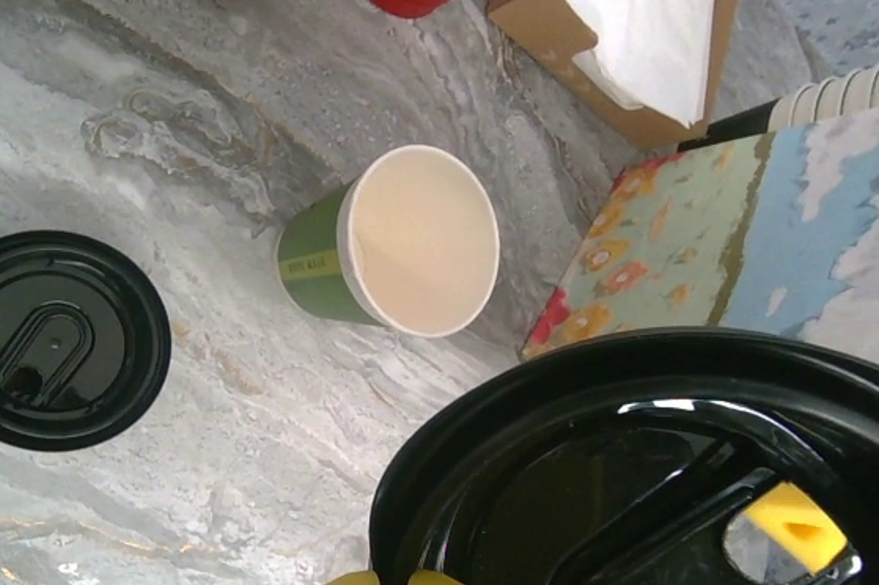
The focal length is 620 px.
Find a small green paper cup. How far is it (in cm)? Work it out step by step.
Location: (395, 250)
Opposite edges: (317, 315), (487, 197)
Size in pixels = sqrt((487 - 317)^2 + (315 - 197)^2) = 207 px
Actual size ≈ 10.9 cm
Distance = focal length * actual size / size in pixels = 620 * 10.9 / 207 = 32.6 cm
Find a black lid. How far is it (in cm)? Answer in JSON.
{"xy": [49, 327], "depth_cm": 26.2}
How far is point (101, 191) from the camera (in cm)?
30.6
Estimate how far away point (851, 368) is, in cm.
8.0
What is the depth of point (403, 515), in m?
0.092
